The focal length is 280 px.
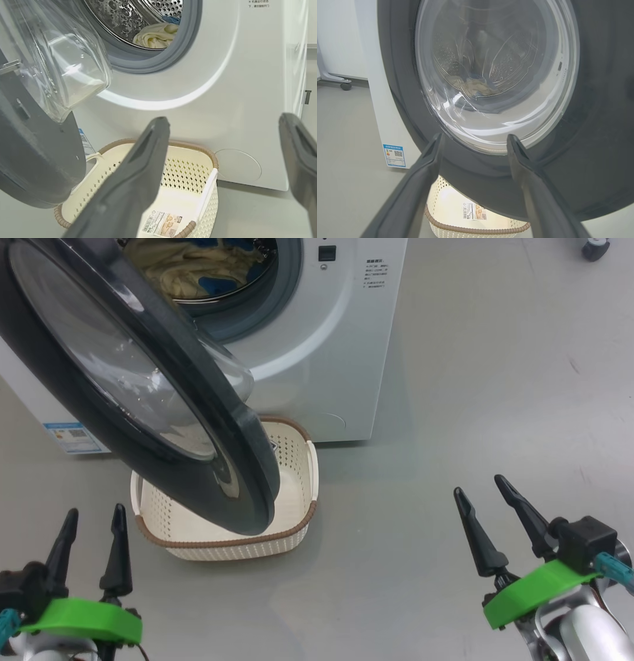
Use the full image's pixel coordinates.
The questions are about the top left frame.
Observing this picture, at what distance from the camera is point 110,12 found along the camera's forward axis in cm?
73.6

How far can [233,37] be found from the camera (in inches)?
15.64

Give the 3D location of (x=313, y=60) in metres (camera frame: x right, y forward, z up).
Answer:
(0.593, 0.973, 0.222)

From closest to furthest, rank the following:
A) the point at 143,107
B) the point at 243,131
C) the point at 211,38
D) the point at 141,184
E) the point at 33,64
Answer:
the point at 141,184, the point at 33,64, the point at 211,38, the point at 243,131, the point at 143,107

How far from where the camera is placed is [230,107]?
1.582 ft

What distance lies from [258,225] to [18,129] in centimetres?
48.2

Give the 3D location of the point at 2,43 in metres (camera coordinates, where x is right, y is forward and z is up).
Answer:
(-0.123, 0.251, 0.062)

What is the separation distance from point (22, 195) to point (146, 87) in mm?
344

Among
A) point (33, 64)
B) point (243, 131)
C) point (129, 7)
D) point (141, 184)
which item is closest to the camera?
point (141, 184)

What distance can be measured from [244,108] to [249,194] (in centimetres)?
24.5

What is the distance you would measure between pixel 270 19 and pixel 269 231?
41.3 cm

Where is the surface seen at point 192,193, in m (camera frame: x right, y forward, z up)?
(0.078, 0.653, -0.168)

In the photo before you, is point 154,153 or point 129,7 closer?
point 154,153

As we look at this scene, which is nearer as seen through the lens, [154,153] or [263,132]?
[154,153]

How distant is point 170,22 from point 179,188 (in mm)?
397

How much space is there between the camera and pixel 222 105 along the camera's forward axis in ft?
1.604

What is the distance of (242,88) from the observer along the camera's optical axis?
44.3 cm

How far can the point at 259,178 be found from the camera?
57.3cm

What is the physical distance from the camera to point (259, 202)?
1.950 ft

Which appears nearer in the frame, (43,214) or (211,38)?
(211,38)

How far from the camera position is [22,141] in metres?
0.254

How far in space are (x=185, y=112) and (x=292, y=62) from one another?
0.735 feet

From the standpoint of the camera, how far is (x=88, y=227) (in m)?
0.069
